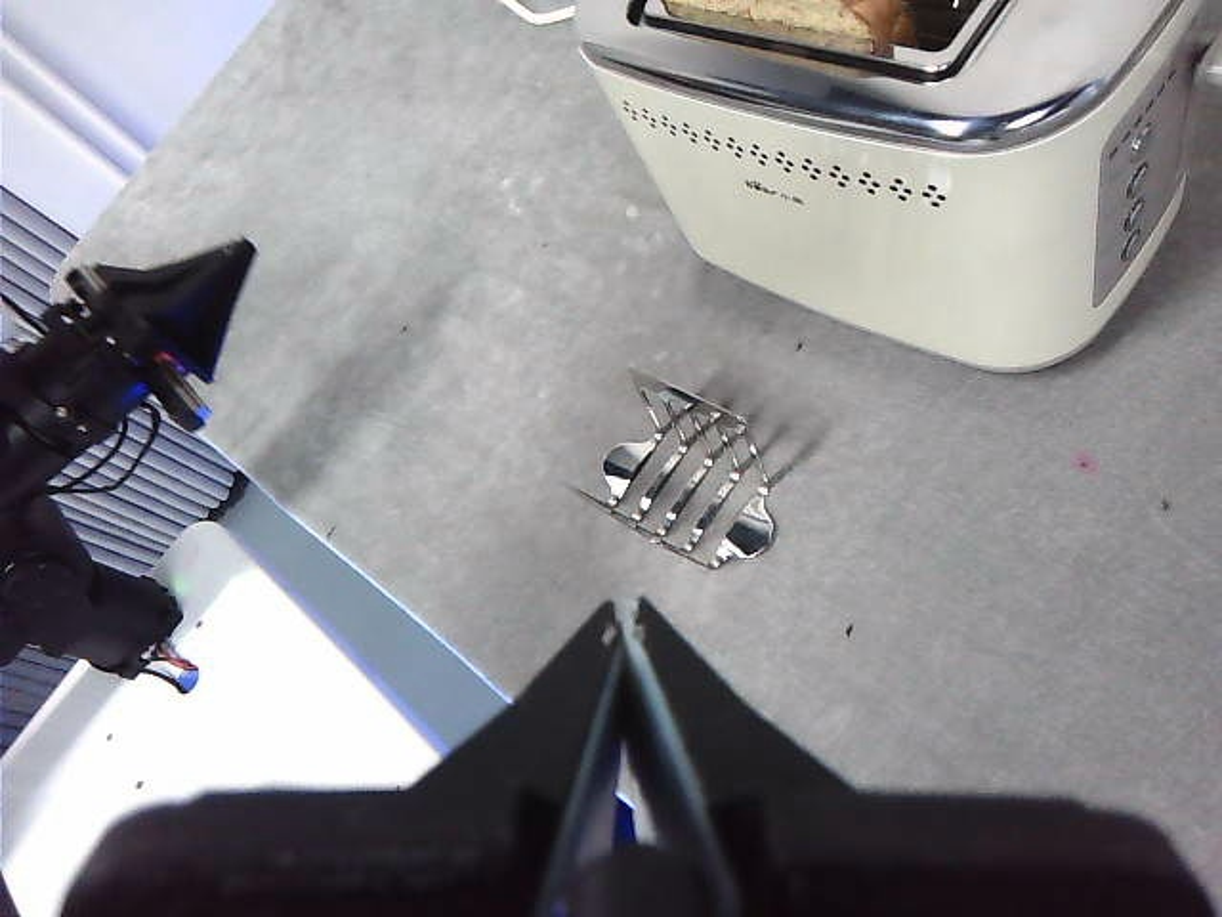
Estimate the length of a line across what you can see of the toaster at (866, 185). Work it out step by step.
True size ≈ 24.2 cm
Edges: (657, 185), (1184, 185)
Apparent size = 1184 - 657 = 527 px
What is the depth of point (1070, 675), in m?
0.369
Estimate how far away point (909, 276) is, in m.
0.381
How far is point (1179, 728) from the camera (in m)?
0.345
